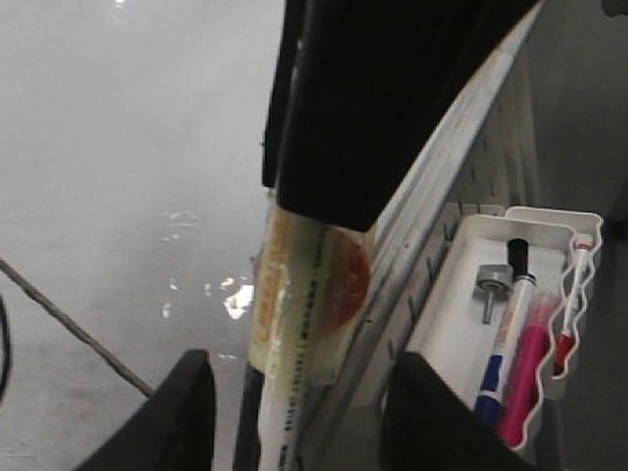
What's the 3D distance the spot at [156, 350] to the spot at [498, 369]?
26.6cm

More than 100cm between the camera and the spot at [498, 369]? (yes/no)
no

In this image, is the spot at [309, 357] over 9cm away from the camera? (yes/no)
yes

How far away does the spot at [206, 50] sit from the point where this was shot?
30.8cm

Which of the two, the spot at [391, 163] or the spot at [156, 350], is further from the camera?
the spot at [156, 350]

